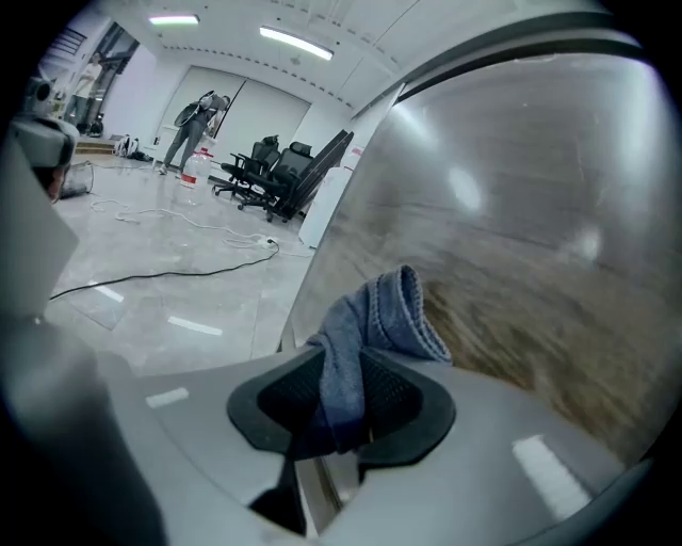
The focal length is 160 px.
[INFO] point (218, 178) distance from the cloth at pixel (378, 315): 390.4 centimetres
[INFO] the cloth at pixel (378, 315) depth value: 10.2 centimetres
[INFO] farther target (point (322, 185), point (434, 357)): point (322, 185)
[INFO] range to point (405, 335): 9.0 centimetres
